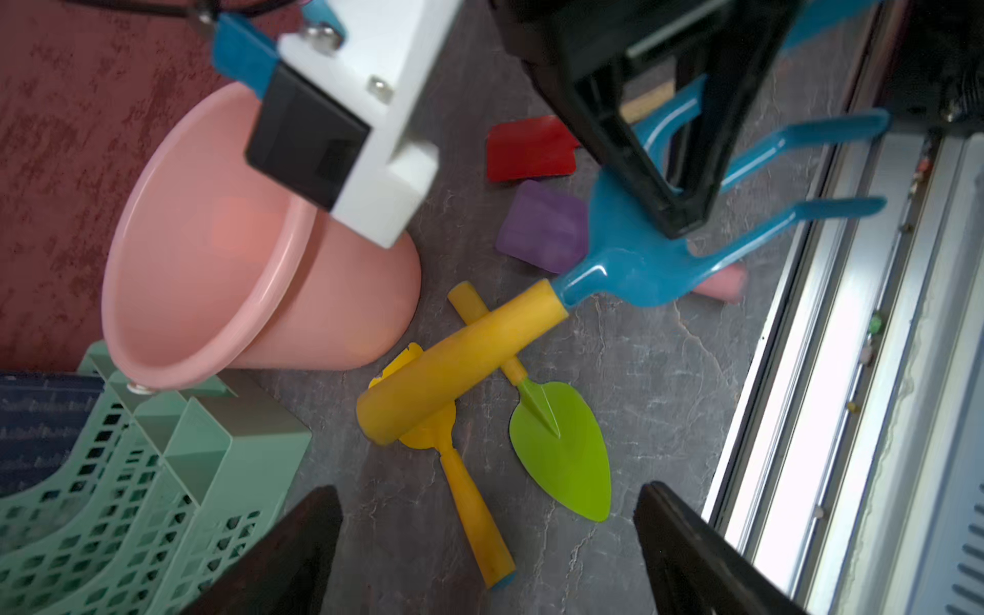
If a depth map placed the yellow handle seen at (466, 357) at the distance where the green trowel really is, would the mapped distance for the yellow handle be too low or too high?
A) too low
B) too high

B

Which of the green trowel or the yellow handle could a straight wire from the camera reach using the shorter length?
A) the green trowel
B) the yellow handle

B

